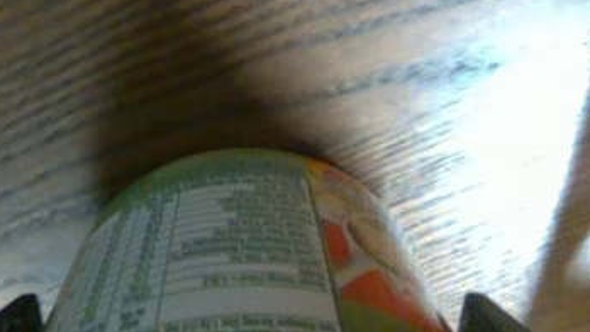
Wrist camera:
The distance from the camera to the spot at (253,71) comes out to 9.7 centimetres.
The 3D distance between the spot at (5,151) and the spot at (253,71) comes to 4.9 centimetres.
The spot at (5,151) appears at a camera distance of 9.9 centimetres.
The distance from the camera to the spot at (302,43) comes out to 9.5 centimetres.
